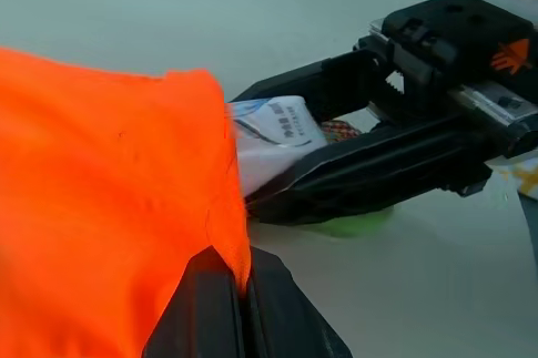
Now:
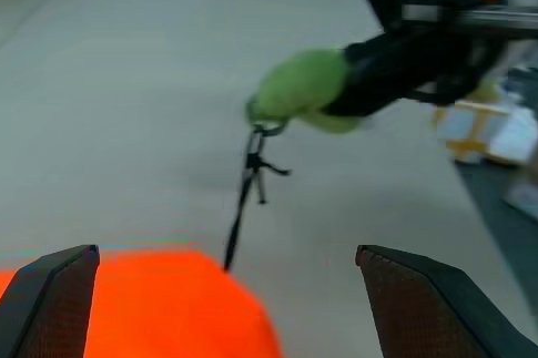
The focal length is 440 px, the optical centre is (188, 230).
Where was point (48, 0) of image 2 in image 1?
out of view
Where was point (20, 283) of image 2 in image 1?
on the gripper
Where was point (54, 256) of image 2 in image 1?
on the gripper
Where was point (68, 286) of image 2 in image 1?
on the gripper
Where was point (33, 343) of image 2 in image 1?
on the gripper
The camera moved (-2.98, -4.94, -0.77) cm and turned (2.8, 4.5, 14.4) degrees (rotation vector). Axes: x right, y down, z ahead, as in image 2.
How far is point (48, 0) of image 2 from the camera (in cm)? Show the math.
In image 1: out of view, so can't triangulate
Estimated depth ≈ 48.1 cm
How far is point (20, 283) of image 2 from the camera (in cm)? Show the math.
In image 1: it moves with the camera, so can't triangulate
Estimated depth ≈ 7.5 cm
